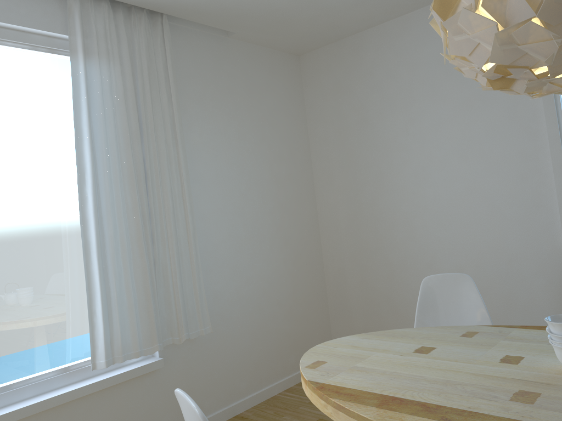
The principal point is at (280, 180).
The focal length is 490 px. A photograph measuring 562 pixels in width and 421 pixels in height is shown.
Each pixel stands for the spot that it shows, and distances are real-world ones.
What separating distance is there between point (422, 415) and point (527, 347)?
701 millimetres

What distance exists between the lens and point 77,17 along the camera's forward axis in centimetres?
275

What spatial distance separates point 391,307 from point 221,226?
149 centimetres

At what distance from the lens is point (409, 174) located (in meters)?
3.65

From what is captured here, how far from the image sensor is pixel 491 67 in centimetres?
141

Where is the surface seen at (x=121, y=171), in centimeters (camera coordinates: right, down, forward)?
(-93, -5, 282)

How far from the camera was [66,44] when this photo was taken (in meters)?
2.81

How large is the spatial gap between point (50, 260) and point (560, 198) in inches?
117

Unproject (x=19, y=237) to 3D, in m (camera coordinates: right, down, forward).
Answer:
(-1.36, 0.30, 2.53)

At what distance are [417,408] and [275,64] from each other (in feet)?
10.4

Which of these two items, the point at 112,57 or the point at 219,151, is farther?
the point at 219,151

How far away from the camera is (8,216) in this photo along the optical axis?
98.4 inches

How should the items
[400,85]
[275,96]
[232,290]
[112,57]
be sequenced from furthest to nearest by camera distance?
[275,96], [400,85], [232,290], [112,57]

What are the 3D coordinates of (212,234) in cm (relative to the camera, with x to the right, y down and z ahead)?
(-47, 38, 335)

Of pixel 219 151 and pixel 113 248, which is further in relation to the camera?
pixel 219 151

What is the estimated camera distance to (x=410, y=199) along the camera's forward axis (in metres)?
3.65

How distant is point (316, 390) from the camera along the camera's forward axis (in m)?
1.63

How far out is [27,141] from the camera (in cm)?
262

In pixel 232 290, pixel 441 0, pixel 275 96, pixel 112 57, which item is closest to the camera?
pixel 441 0

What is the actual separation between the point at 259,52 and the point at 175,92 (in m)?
1.03

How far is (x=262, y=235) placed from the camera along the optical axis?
12.1 ft

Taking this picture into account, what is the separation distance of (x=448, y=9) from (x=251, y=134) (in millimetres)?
2448

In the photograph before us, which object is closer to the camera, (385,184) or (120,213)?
(120,213)
